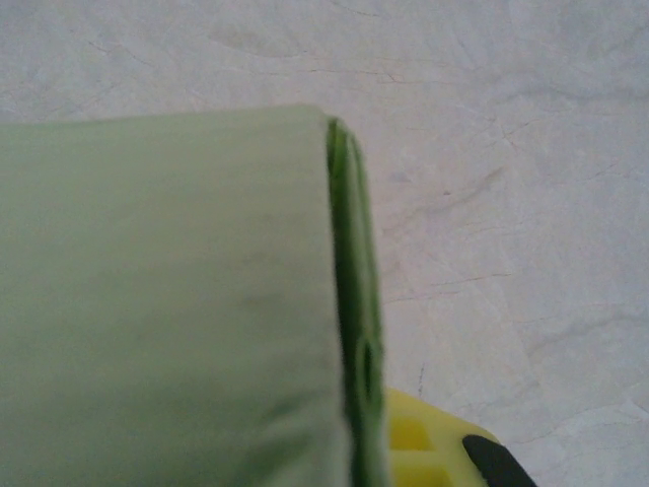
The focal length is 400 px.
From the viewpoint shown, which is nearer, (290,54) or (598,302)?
(290,54)

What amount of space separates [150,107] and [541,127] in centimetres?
24.8

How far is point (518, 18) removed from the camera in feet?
0.864

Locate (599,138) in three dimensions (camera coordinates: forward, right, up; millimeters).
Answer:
(285, 202, 77)

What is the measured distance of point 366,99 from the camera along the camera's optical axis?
0.237 meters

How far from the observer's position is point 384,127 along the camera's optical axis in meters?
0.240

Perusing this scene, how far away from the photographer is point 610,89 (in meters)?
0.286

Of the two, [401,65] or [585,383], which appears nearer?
[401,65]

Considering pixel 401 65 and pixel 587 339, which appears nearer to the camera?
pixel 401 65

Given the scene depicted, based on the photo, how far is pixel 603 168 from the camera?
286mm

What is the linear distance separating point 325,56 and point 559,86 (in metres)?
0.169

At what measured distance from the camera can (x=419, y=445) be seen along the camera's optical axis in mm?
67

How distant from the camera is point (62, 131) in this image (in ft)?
0.644

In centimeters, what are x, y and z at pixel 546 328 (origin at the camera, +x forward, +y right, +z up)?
(27.7, 15.8, -5.8)

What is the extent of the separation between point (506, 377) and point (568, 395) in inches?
2.23

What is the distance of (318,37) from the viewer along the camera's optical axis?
0.749ft

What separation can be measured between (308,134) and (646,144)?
26.3 cm
